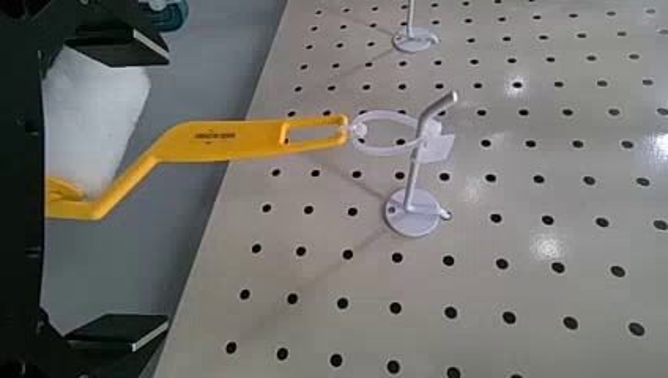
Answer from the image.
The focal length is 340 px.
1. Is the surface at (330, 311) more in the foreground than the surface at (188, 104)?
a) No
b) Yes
b
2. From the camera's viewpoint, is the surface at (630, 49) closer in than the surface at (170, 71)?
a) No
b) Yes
b
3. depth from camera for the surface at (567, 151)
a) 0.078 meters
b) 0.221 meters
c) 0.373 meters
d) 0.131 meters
b
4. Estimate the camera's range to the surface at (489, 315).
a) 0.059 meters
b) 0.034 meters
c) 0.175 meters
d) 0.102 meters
c
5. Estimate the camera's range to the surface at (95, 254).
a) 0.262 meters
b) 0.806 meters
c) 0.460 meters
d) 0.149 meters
a
